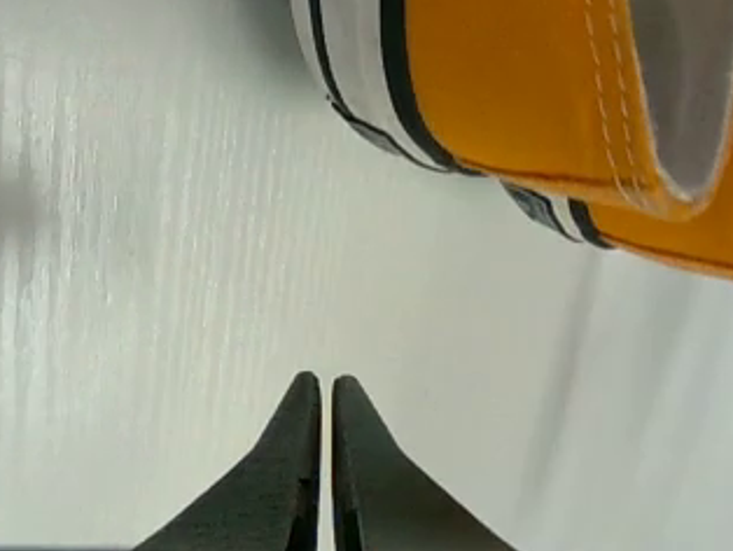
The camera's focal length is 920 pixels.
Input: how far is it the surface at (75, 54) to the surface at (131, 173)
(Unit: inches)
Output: Around 1.0 in
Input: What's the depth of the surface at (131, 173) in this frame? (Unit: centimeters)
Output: Around 17.4 cm
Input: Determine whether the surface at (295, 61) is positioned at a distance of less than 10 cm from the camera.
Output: No
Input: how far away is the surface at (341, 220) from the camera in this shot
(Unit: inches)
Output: Around 8.6 in
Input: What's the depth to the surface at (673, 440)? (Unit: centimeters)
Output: Around 41.1 cm
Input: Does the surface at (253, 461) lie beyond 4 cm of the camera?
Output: Yes
